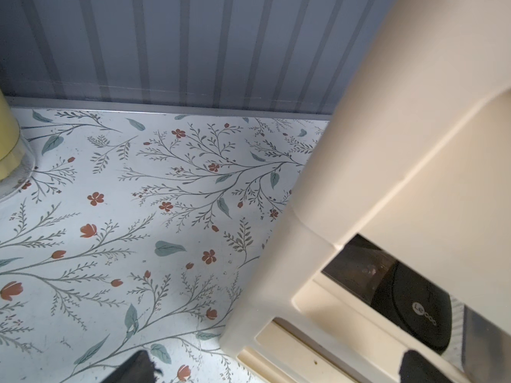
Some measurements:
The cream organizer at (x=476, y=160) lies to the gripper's right.
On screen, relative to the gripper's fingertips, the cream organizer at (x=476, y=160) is higher.
